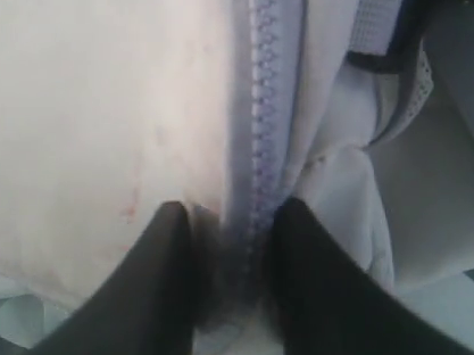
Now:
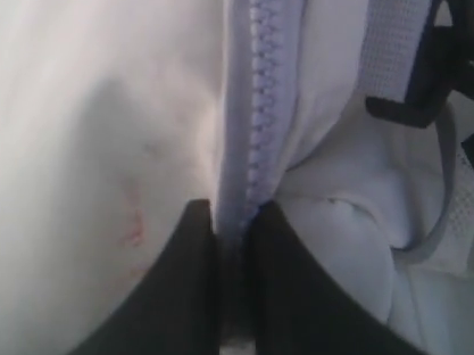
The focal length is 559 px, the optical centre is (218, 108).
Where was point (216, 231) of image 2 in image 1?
on the gripper
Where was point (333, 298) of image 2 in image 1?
on the gripper
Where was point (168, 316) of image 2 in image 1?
on the gripper
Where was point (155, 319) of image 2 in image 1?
on the gripper
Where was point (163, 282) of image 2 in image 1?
on the gripper
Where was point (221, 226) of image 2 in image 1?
on the gripper
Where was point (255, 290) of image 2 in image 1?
on the gripper
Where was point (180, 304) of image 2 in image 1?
on the gripper
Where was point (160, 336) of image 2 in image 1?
on the gripper
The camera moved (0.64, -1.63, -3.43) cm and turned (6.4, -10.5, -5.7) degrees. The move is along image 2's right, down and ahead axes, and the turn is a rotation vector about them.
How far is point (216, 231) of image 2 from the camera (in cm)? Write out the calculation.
Match in image 1: it moves with the camera, so can't triangulate
Estimated depth ≈ 10.3 cm
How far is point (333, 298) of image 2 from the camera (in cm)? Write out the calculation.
Match in image 1: it moves with the camera, so can't triangulate
Estimated depth ≈ 7.9 cm
